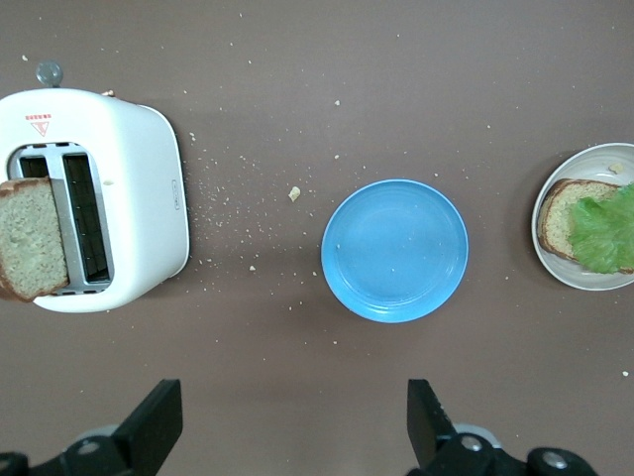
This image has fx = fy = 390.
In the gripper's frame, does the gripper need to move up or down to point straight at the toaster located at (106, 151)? For pointing at the toaster located at (106, 151), the required vertical shift in the end effector's frame is up.
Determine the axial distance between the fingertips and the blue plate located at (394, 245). The forward distance from the fingertips along the gripper's pointing direction to the blue plate located at (394, 245) is 371 mm.
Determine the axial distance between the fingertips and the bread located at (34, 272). The forward distance from the fingertips along the gripper's pointing direction to the bread located at (34, 272) is 182 mm.
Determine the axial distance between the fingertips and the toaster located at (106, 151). The forward distance from the fingertips along the gripper's pointing direction to the toaster located at (106, 151) is 207 mm.
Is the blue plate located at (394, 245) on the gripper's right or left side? Compared with the jaws, the blue plate located at (394, 245) is off to the right.
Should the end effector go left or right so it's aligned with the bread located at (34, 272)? Relative to the gripper, the bread located at (34, 272) is on the left.
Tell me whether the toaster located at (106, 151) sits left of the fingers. yes
